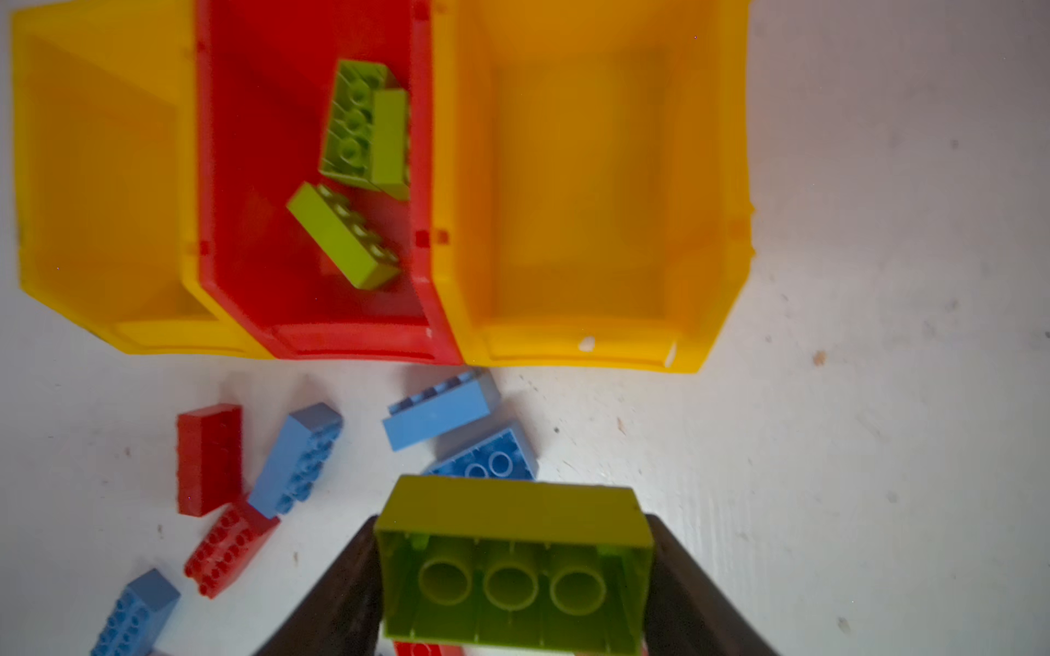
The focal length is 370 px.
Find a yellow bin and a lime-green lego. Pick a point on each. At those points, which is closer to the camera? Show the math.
Yellow bin: pixel (592, 240), depth ≈ 21.5 cm
Lime-green lego: pixel (515, 563), depth ≈ 7.1 cm
Comparison: 7.1 < 21.5
Answer: lime-green lego
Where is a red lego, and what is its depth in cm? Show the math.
Pixel: (209, 427)
Edge pixels: (209, 406), (209, 511)
Apparent size = 511 - 406 = 105 px
Real size ≈ 6.7 cm
Depth = focal length · real size / apparent size = 370 · 6.7 / 105 = 23.6 cm
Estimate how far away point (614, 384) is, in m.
0.219
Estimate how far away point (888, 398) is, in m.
0.192
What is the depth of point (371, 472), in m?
0.253
